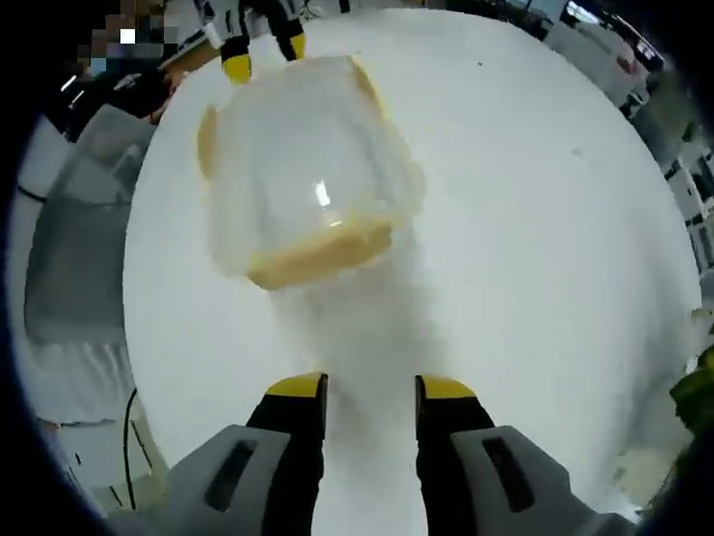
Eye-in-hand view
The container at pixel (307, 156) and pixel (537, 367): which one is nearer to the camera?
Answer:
Pixel (537, 367).
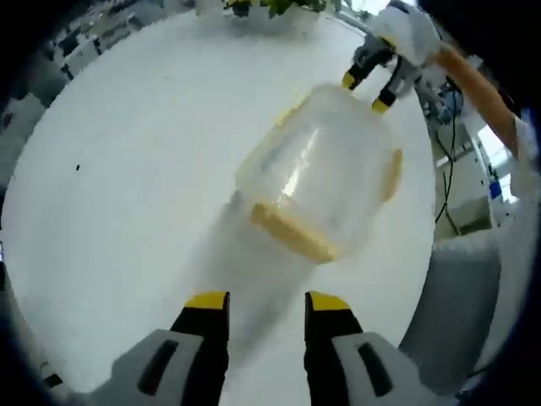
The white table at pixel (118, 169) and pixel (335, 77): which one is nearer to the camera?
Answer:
The white table at pixel (118, 169).
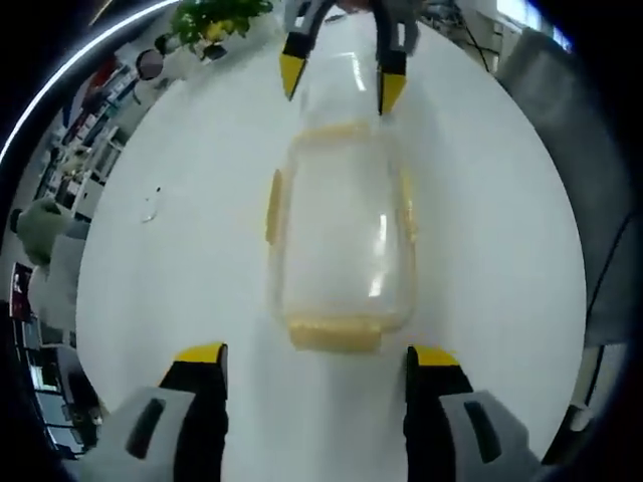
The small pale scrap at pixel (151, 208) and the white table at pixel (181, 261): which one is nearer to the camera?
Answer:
The white table.
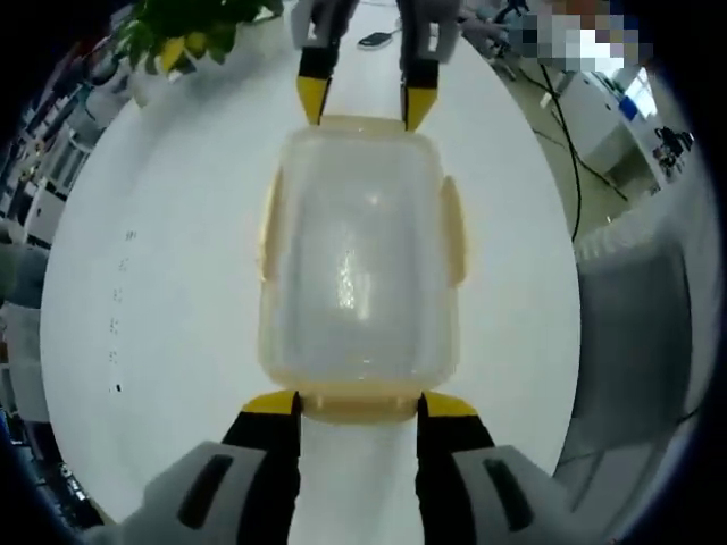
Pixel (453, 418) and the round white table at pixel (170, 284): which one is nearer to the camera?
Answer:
Pixel (453, 418).
